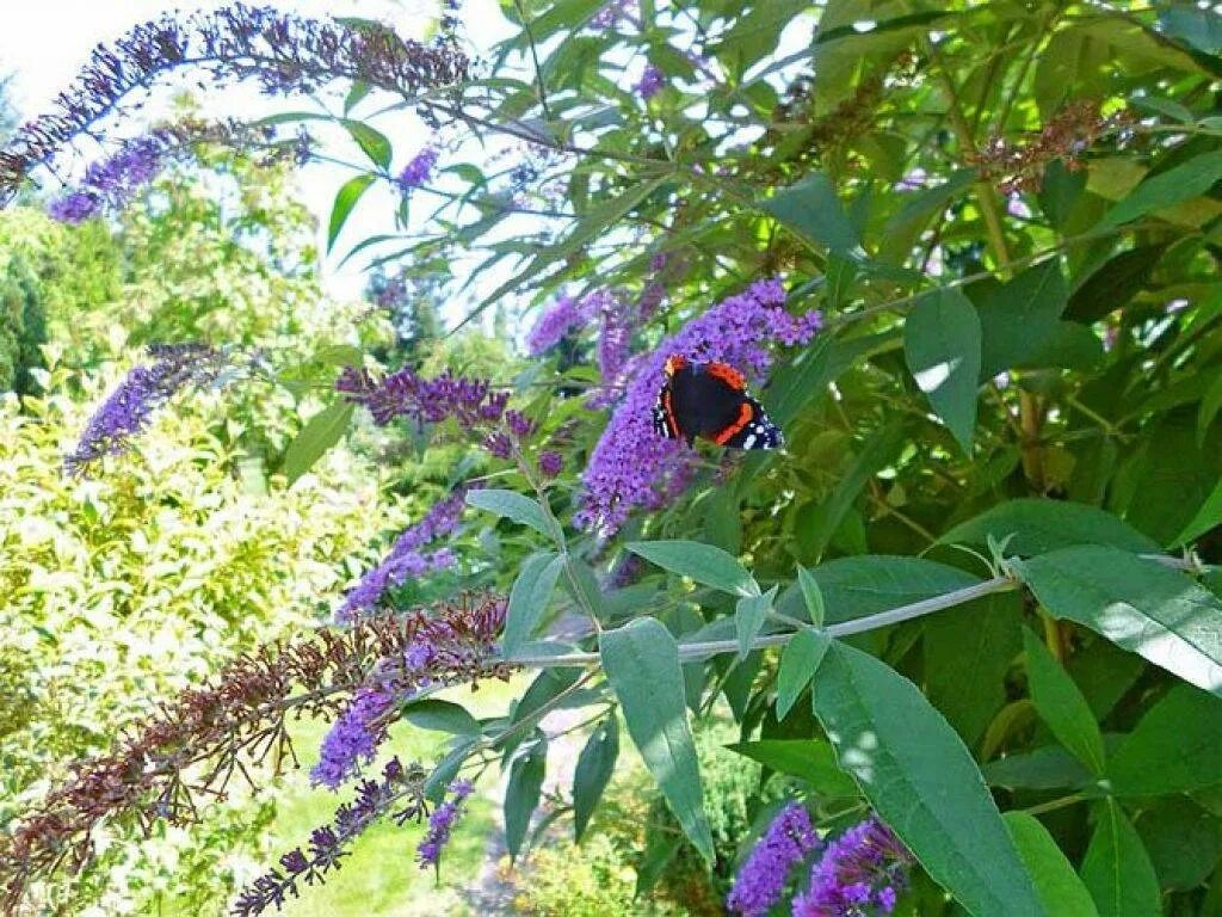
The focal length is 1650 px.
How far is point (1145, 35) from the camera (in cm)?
77.4
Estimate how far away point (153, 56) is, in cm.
75.4
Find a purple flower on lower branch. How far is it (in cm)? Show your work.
Pixel: (630, 422)
Edges: (576, 522), (779, 285)
Size in pixels = √((779 − 576)² + (522 − 285)²) = 312 px
Real size ≈ 14.1 cm
Distance = focal length × real size ÷ size in pixels = 1650 × 14.1 ÷ 312 = 74.6 cm
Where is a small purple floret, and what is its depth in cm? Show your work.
Pixel: (443, 824)
Edges: (420, 867), (466, 780)
Size in pixels = √((466 − 420)² + (867 − 780)²) = 98 px
Real size ≈ 4.3 cm
Distance = focal length × real size ÷ size in pixels = 1650 × 4.3 ÷ 98 = 72.4 cm
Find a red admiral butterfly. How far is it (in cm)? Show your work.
Pixel: (711, 407)
Edges: (662, 385), (783, 439)
Size in pixels = √((783 − 662)² + (439 − 385)²) = 133 px
Real size ≈ 5.6 cm
Distance = focal length × real size ÷ size in pixels = 1650 × 5.6 ÷ 133 = 69.5 cm
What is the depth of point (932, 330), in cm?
69.0
